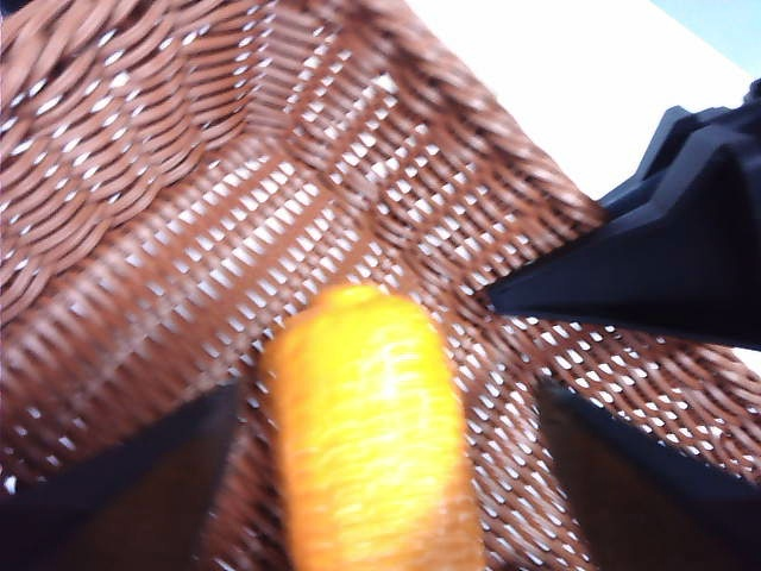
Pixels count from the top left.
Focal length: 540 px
Distance the end effector must still advance to come level with the orange corn at (370, 452)? A rough figure will do. Tell me briefly.
=> Roughly 2 cm.
What horizontal-and-vertical displacement aligns the gripper with the orange corn at (370, 452)? A rough figure will do. Tell me briefly.
=> Shift 1 cm left and 3 cm down.
